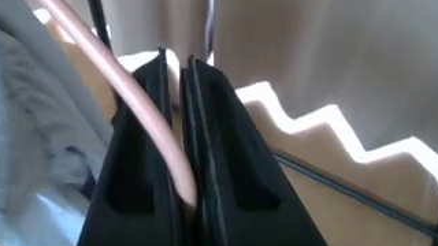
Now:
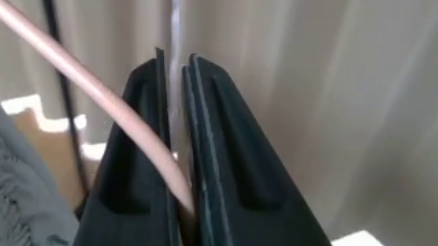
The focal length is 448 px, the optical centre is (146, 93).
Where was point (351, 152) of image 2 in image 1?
[416, 57]
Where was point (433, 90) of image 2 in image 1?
out of view
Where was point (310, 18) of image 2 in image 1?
out of view
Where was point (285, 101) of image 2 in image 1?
[342, 3]
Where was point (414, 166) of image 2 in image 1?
out of view
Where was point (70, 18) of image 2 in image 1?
out of view
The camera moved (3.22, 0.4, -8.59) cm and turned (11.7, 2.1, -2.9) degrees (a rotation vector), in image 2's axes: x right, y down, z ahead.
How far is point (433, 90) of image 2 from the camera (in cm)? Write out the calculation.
In image 1: out of view, so can't triangulate
Depth by eye ≈ 65.2 cm
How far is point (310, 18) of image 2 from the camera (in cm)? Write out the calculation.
In image 1: out of view, so can't triangulate
Depth by eye ≈ 66.1 cm
